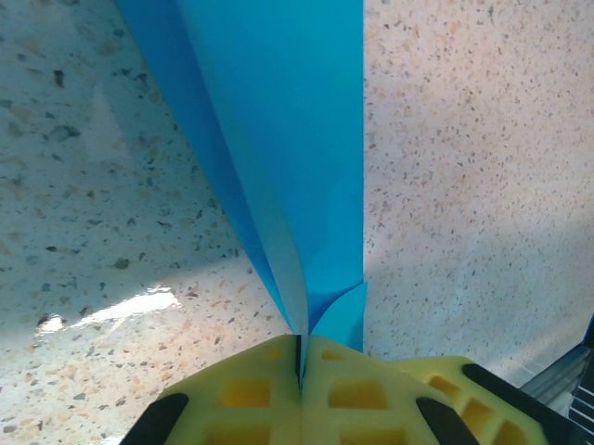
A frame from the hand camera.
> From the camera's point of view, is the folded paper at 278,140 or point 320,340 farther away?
The folded paper at 278,140
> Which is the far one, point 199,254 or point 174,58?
Point 199,254
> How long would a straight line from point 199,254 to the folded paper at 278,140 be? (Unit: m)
Roughly 0.044 m
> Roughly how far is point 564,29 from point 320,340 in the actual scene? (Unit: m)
Roughly 0.233 m
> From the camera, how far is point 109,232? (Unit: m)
Roughly 0.096 m
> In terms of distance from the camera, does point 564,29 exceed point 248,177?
Yep
